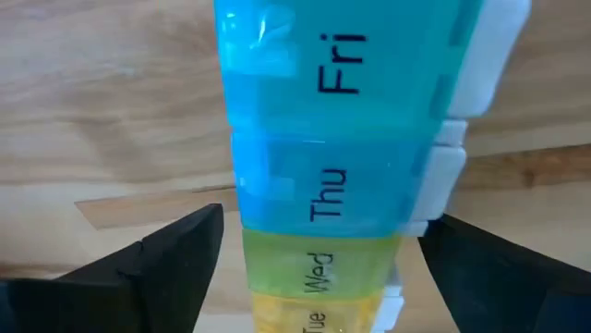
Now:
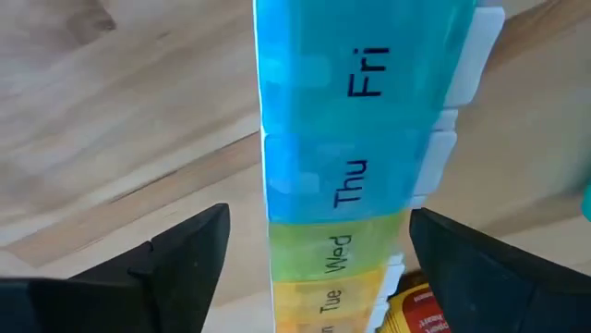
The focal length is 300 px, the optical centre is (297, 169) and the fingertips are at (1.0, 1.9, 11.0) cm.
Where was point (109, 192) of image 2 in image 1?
[196, 183]
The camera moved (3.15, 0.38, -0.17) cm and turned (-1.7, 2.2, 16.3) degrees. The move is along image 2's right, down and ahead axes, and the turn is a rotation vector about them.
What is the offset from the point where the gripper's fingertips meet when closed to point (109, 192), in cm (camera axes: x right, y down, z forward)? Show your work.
In image 1: (196, 183)
Lens distortion: small
With the camera's turn undone = (196, 183) rotated by (1.7, -2.2, -16.3) degrees = (190, 204)
Disparity in x = 190 − 109 = 81 px
Pixels from centre = 190 − 297 = -107 px
Depth = (focal length × move right − pixels from centre × move ahead) ÷ disparity = (300 × 3.15 − (-107) × (-0.17)) ÷ 81 = (945 − 18.19) ÷ 81 = 926.81 ÷ 81 = 11.4 cm
Right of the camera = (x − centre x) × depth ÷ focal length = (109 − 297) × 11.4 ÷ 300 = -7.1 cm
Down from the camera = (y − centre y) × depth ÷ focal length = (192 − 169) × 11.4 ÷ 300 = 0.9 cm
Offset = (right, down, depth) − fingertips = (-7.1, 0.9, 11.4) − (1.0, 1.9, 11.0) = (-8.1, -1.0, 0.4) cm
Would the fingertips close on that exact spot? no
